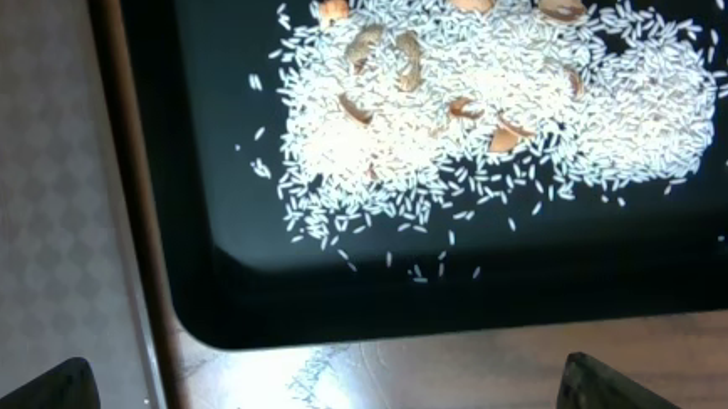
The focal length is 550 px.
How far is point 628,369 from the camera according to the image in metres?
0.280

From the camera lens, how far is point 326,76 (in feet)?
0.807

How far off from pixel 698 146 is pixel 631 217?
0.042 meters

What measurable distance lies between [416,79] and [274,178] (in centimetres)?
8.0

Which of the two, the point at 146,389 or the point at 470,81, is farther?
the point at 146,389

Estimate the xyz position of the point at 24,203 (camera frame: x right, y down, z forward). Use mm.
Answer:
(-170, 0, 257)

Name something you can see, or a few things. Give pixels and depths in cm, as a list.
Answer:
- black tray (148,124): 22.4 cm
- rice scraps (490,106): 25.0 cm

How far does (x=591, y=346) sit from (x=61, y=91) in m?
0.286

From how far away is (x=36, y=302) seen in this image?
26.6 cm

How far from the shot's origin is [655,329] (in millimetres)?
277

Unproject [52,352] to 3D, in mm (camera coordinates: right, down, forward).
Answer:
(-164, 78, 271)

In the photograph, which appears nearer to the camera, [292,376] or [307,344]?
[307,344]

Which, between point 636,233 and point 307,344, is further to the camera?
point 636,233

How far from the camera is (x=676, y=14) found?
0.245 meters

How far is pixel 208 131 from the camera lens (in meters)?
0.252

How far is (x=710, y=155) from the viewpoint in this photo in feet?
0.844

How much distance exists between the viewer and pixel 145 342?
0.885 ft

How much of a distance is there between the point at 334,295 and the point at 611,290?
12.7cm
